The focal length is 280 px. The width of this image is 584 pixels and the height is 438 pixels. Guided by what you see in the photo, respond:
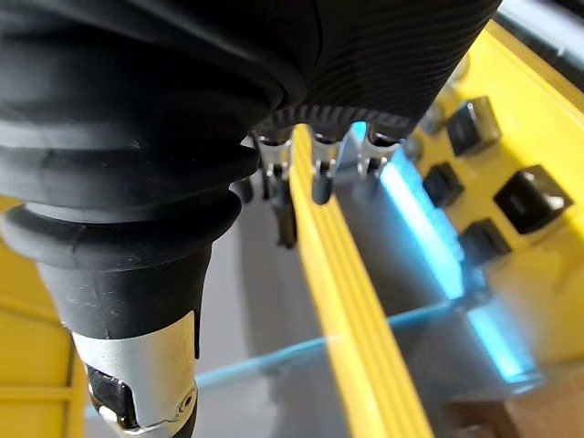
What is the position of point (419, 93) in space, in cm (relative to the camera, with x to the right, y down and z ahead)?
(4.1, -4.2, 8.5)

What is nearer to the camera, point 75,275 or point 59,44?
point 59,44

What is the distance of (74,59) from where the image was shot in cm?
3.8

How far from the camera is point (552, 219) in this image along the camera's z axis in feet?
1.729

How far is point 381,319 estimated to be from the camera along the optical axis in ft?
1.281

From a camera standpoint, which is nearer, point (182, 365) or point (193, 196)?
point (193, 196)

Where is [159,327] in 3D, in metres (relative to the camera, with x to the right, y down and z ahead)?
(-0.034, 0.026, 0.074)

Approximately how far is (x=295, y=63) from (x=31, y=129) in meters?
0.050

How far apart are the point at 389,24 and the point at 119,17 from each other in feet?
0.176

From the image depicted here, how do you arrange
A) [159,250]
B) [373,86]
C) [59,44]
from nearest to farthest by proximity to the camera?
[59,44] < [159,250] < [373,86]

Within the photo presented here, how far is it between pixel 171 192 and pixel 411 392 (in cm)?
40.9

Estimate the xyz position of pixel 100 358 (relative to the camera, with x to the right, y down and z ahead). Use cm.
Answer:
(-4.9, 3.4, 7.4)

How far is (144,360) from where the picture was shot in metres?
0.078

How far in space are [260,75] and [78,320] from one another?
0.232ft

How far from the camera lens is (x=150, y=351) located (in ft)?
0.253

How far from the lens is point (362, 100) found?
0.085 meters

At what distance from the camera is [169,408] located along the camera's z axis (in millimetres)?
91

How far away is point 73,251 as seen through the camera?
0.172ft

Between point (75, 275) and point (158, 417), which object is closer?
point (75, 275)

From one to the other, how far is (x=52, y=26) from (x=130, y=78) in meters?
0.010

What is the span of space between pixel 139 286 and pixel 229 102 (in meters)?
0.046

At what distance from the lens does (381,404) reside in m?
0.335

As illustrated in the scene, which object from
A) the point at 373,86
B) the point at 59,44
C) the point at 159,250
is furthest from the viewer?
the point at 373,86
